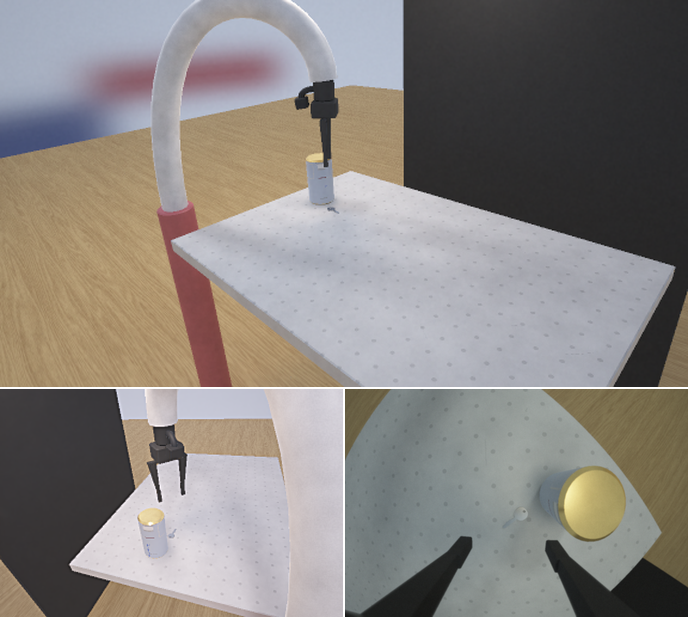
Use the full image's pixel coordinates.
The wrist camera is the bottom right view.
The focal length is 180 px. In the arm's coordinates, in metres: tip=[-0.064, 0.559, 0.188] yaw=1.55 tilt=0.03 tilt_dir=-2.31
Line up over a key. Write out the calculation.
Key: at (517, 516)
Where the gripper would land: (511, 514)
Gap right in the image: about 0.009 m
Gap up in the image: about -0.002 m
Image right, in the arm's axes = (cos(yaw), sin(yaw)) = (cos(1.55), sin(1.55)) = (0.021, 1.000)
Image up, in the arm's axes = (-sin(yaw), cos(yaw)) = (-1.000, 0.021)
Move = gap right * image right + gap up * image up = 0.009 * (0.021, 1.000) + (-0.002) * (-1.000, 0.021) = (0.002, 0.009) m
Goal = tip + move = (-0.064, 0.559) + (0.002, 0.009) = (-0.062, 0.568) m
Distance to move = sqrt(0.002^2 + 0.009^2) = 0.009 m
Lined up to begin with (within 0.02 m)? 0.009 < 0.02, so yes
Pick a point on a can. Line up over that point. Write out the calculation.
Can: at (585, 502)
Where the gripper would land: (511, 514)
Gap right in the image: about 0.060 m
Gap up in the image: about 0.035 m
Image right, in the arm's axes = (cos(yaw), sin(yaw)) = (cos(1.55), sin(1.55)) = (0.021, 1.000)
Image up, in the arm's axes = (-sin(yaw), cos(yaw)) = (-1.000, 0.021)
Move = gap right * image right + gap up * image up = 0.060 * (0.021, 1.000) + 0.035 * (-1.000, 0.021) = (-0.034, 0.061) m
Goal = tip + move = (-0.064, 0.559) + (-0.034, 0.061) = (-0.098, 0.620) m
Distance to move = sqrt((-0.034)^2 + 0.061^2) = 0.070 m
Lined up to begin with (within 0.02 m)? 0.070 >= 0.02, so no
